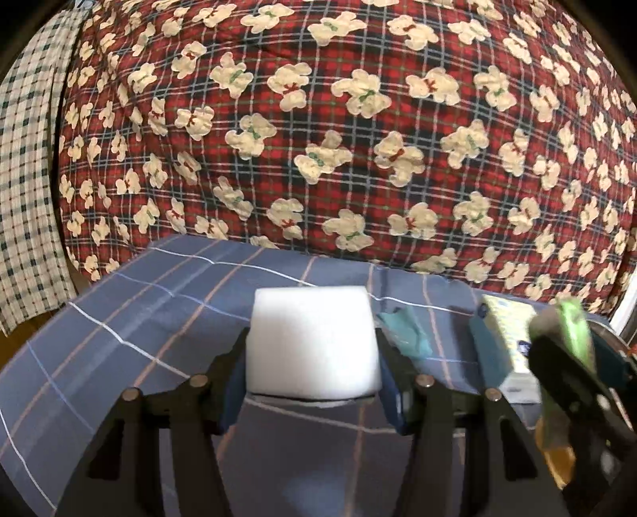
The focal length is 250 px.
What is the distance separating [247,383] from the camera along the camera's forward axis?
0.303ft

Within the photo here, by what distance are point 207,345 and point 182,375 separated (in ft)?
0.135

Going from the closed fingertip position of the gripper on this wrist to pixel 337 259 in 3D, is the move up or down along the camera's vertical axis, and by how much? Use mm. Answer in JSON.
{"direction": "up", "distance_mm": 54}

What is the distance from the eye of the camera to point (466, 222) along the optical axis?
31.6 cm

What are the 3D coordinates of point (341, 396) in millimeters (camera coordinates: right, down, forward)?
(12, 50, 88)

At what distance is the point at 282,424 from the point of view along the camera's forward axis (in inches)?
5.90

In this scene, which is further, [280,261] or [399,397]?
[280,261]

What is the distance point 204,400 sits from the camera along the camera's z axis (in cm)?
7.0

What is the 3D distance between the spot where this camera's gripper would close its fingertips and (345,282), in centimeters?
20.6

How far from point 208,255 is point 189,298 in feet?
0.384

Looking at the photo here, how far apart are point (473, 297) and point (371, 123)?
0.302 meters

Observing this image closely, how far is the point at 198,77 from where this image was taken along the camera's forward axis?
25.9cm

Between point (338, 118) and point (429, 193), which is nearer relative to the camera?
point (338, 118)

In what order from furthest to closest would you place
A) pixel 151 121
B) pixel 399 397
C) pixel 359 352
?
pixel 151 121, pixel 359 352, pixel 399 397

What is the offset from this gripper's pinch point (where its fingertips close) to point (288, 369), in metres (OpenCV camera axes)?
(-0.009, 0.005, -0.037)

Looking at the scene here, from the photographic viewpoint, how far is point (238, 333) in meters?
0.228

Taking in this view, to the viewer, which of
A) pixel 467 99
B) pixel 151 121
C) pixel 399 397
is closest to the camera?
pixel 399 397

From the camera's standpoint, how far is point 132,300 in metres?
0.235

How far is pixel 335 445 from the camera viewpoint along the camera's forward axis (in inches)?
5.44

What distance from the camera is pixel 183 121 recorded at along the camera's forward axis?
295 millimetres

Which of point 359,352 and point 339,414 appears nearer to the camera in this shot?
point 359,352

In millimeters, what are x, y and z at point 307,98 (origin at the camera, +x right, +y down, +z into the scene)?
(-5, -229, 263)

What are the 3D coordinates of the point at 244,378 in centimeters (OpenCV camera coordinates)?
(-2.8, 4.5, 9.3)

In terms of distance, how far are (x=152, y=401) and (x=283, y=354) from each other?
0.058m

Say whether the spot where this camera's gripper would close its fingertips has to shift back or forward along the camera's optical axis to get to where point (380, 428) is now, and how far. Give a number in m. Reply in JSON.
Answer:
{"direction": "forward", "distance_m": 0.020}

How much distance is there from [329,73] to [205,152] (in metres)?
0.220
